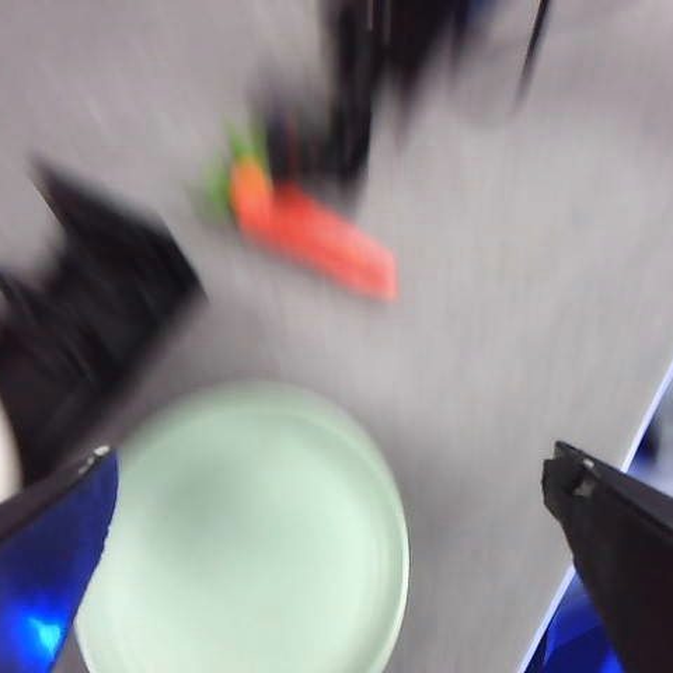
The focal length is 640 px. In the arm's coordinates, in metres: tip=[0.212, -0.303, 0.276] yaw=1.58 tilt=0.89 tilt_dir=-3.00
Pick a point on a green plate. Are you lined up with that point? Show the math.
Green plate: pixel (248, 533)
Where the gripper would land if lowered straight down: (414, 616)
Gap right in the picture ~ -0.098 m
Gap up in the picture ~ 0.048 m
Picture right, in the arm's axes = (cos(yaw), sin(yaw)) = (cos(1.58), sin(1.58)) = (-0.009, 1.000)
Picture up, in the arm's axes = (-sin(yaw), cos(yaw)) = (-1.000, -0.009)
Move = gap right * picture right + gap up * picture up = -0.098 * (-0.009, 1.000) + 0.048 * (-1.000, -0.009) = (-0.047, -0.098) m
New position = tip + move = (0.212, -0.303) + (-0.047, -0.098) = (0.165, -0.401) m
Length of the move = sqrt((-0.047)**2 + (-0.098)**2) = 0.109 m
Lined up (within 0.02 m)? 0.109 >= 0.02, so no
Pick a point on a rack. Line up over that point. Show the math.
Rack: pixel (89, 310)
Where the gripper would land if lowered straight down: (414, 616)
Gap right in the picture ~ -0.215 m
Gap up in the picture ~ 0.202 m
Picture right, in the arm's axes = (cos(yaw), sin(yaw)) = (cos(1.58), sin(1.58)) = (-0.009, 1.000)
Picture up, in the arm's axes = (-sin(yaw), cos(yaw)) = (-1.000, -0.009)
Move = gap right * picture right + gap up * picture up = -0.215 * (-0.009, 1.000) + 0.202 * (-1.000, -0.009) = (-0.200, -0.217) m
New position = tip + move = (0.212, -0.303) + (-0.200, -0.217) = (0.012, -0.520) m
Length of the move = sqrt((-0.200)**2 + (-0.217)**2) = 0.295 m
Already lined up (within 0.02 m)? 0.295 >= 0.02, so no
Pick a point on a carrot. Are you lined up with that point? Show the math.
Carrot: pixel (313, 243)
Where the gripper would land if lowered straight down: (414, 616)
Gap right in the picture ~ -0.054 m
Gap up in the picture ~ 0.248 m
Picture right, in the arm's axes = (cos(yaw), sin(yaw)) = (cos(1.58), sin(1.58)) = (-0.009, 1.000)
Picture up, in the arm's axes = (-sin(yaw), cos(yaw)) = (-1.000, -0.009)
Move = gap right * picture right + gap up * picture up = -0.054 * (-0.009, 1.000) + 0.248 * (-1.000, -0.009) = (-0.248, -0.056) m
New position = tip + move = (0.212, -0.303) + (-0.248, -0.056) = (-0.036, -0.359) m
Length of the move = sqrt((-0.248)**2 + (-0.056)**2) = 0.254 m
Lined up (within 0.02 m)? 0.254 >= 0.02, so no
